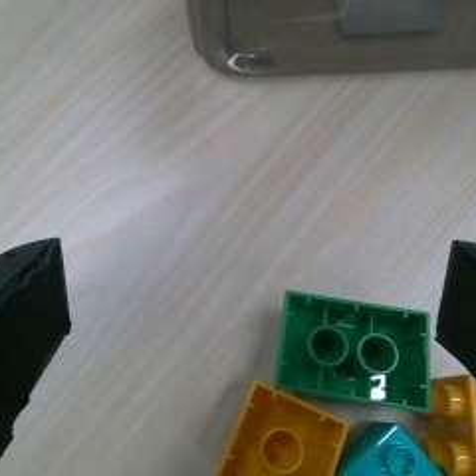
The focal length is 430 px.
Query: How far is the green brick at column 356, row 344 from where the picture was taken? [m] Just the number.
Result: 0.139
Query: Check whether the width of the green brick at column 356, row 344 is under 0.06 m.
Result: Yes.
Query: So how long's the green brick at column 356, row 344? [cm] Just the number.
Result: 4.7
